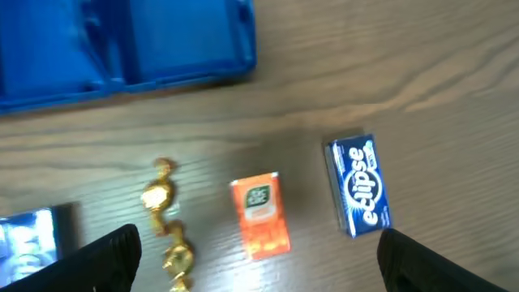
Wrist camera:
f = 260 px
Q: Dragging the blue gum pack to the left in the image: away from the centre or toward the centre?
[1] toward the centre
[2] away from the centre
A: 1
Q: After exchanging the two side halves of this picture, would the left half contain the blue gum pack?
[1] no
[2] yes
A: 2
